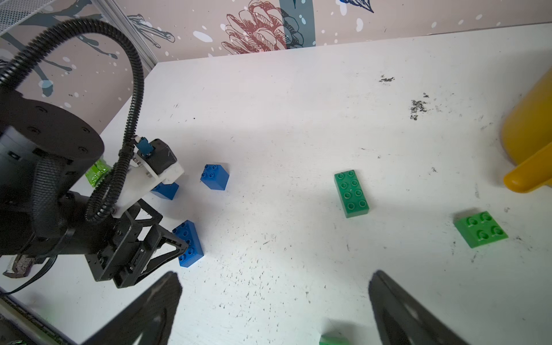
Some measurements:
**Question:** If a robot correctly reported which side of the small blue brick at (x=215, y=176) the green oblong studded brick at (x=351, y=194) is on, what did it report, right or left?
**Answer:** Right.

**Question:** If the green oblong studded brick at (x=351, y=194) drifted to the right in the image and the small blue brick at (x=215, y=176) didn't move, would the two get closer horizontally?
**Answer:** No.

